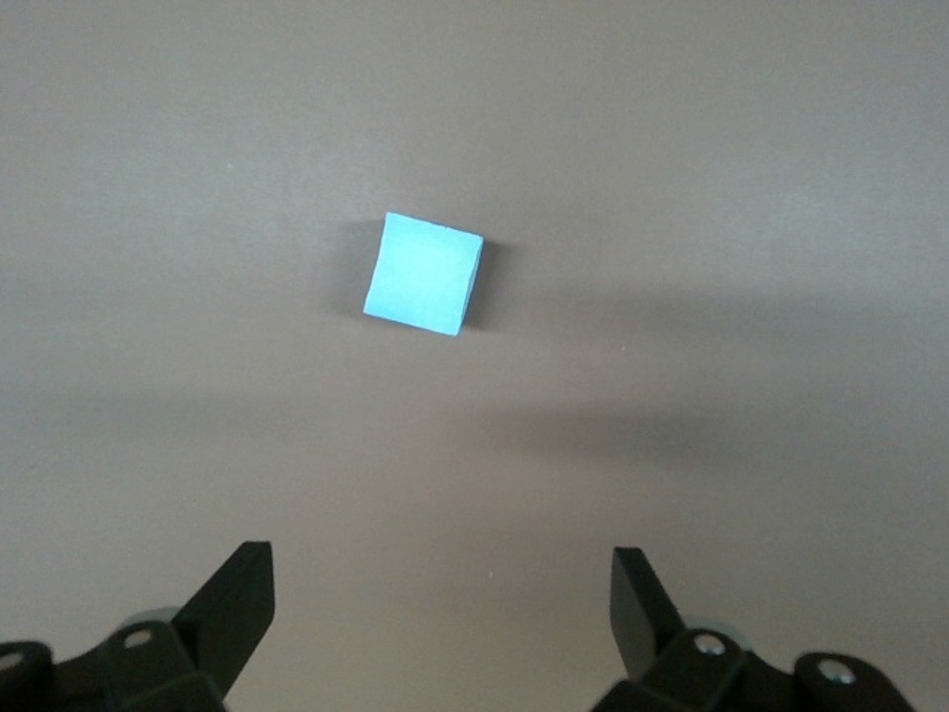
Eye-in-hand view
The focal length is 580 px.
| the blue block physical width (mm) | 57 |
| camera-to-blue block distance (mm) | 334 |
